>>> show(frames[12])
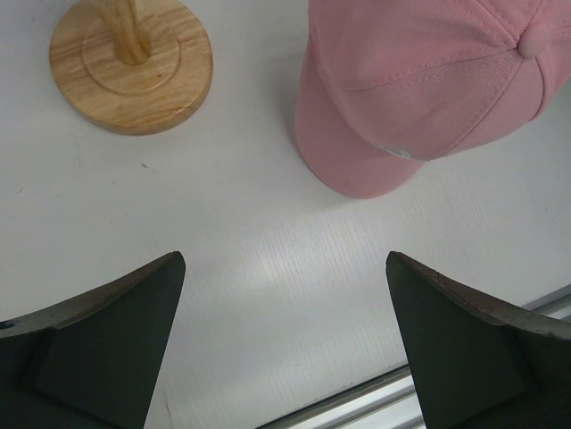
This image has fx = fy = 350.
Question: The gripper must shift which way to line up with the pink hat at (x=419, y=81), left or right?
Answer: right

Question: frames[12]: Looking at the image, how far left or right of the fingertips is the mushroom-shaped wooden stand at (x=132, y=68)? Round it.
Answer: left: 0.15 m

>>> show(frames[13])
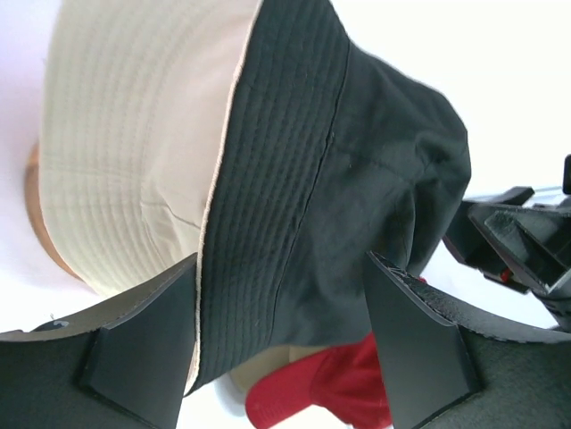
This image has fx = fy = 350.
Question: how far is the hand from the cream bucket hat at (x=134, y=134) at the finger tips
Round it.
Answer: 0.13 m

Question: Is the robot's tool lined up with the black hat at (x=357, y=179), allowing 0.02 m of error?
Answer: no

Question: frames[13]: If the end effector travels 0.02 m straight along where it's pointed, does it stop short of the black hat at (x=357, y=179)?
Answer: yes

